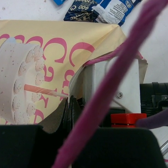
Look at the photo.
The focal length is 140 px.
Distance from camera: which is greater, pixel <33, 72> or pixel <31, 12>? Pixel <31, 12>
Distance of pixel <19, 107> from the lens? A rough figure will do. About 0.18 metres
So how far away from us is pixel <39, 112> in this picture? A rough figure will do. About 0.18 metres
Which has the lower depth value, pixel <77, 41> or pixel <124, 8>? Pixel <77, 41>
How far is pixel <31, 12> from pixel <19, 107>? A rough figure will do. About 0.28 metres
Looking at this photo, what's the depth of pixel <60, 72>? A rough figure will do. About 0.17 metres
